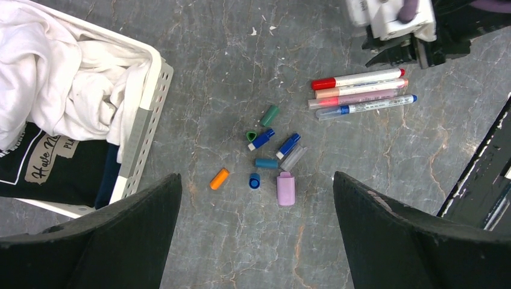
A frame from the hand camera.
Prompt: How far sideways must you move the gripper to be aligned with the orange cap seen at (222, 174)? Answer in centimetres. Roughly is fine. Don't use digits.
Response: Left five centimetres.

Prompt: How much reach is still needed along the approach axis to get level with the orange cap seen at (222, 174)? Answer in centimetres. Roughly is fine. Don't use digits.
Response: Twelve centimetres.

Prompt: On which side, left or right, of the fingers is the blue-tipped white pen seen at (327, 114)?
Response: Right.

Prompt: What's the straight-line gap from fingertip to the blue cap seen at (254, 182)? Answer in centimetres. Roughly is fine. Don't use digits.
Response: Nineteen centimetres.

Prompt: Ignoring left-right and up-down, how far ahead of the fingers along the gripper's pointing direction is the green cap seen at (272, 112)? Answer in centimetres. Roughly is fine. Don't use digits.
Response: Seventeen centimetres.

